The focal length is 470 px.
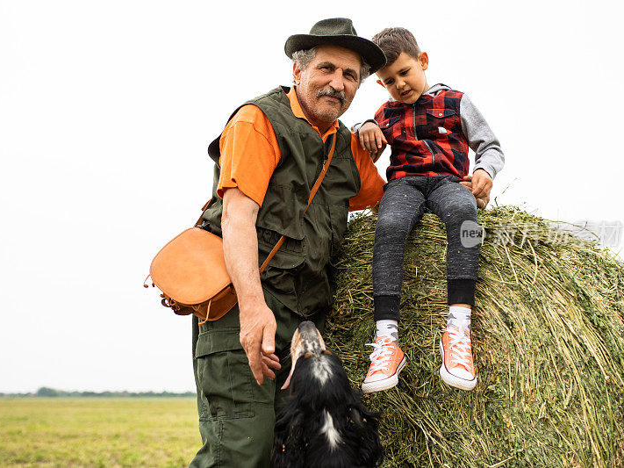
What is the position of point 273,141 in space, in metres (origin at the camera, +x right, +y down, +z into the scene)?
(-0.23, -0.55, 2.81)

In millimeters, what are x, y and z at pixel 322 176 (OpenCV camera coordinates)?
(68, -378, 3072)

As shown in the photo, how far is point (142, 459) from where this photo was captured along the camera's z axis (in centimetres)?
845

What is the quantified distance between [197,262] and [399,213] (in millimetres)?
1259

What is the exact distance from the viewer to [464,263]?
107 inches

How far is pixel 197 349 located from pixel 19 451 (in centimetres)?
884

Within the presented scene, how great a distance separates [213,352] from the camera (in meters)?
2.76

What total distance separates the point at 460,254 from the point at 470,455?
1.11 meters

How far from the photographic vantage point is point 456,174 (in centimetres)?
325

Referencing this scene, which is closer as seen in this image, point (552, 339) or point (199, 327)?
point (552, 339)

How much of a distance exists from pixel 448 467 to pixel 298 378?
103 cm

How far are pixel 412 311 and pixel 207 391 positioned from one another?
134 cm

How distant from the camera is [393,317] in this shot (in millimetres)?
2798

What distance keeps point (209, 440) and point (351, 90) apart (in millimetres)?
2356

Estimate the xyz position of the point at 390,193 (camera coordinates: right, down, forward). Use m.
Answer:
(0.52, -0.27, 3.13)

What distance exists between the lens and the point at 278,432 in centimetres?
239

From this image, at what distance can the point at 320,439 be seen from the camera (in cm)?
230

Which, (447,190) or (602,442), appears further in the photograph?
(447,190)

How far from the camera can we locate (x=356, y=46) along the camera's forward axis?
3.09 metres

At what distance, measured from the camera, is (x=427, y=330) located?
2.89m

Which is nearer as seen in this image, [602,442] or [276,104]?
[602,442]
